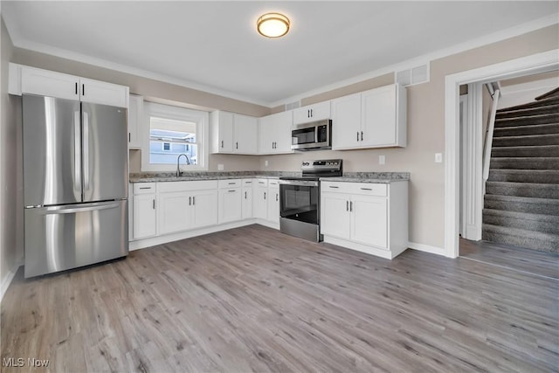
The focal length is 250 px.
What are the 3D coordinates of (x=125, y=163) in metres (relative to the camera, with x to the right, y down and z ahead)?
(-1.80, -0.27, 2.97)

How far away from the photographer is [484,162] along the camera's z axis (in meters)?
4.13

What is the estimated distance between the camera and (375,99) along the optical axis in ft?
11.1

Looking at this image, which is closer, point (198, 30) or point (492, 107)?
point (198, 30)

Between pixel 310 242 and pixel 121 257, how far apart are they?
2.46 metres

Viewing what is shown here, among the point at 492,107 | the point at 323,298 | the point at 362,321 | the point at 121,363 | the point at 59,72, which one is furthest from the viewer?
the point at 492,107

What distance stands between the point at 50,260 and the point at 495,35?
5113 millimetres

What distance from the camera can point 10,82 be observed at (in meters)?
2.47

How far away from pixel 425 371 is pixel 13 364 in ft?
7.24

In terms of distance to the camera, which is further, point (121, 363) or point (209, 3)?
point (209, 3)

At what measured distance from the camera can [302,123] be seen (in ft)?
14.2

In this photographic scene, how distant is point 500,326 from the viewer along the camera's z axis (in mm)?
1723

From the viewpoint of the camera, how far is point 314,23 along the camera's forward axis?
247 cm

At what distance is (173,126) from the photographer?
4.38 metres

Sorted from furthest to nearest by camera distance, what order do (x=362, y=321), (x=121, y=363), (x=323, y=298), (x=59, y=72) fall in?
(x=59, y=72) → (x=323, y=298) → (x=362, y=321) → (x=121, y=363)

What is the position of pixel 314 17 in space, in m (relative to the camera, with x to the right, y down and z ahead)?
(0.32, -1.58, 2.38)

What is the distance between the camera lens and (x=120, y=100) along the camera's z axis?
121 inches

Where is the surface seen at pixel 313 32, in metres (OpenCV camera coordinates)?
(0.35, -1.60, 2.64)

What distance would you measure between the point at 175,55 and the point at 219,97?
57.7 inches

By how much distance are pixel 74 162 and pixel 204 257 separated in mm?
1709

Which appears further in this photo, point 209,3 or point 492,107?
point 492,107

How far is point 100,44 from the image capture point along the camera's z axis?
287cm

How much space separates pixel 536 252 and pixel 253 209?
411cm
